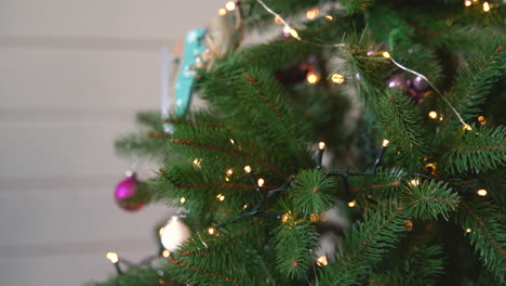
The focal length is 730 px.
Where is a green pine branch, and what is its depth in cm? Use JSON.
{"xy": [403, 129], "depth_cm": 67.2}
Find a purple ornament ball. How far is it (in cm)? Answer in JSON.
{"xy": [127, 193], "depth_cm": 95.1}
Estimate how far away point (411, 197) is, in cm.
66.9
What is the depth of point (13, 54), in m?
1.282
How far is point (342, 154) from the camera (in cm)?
96.5
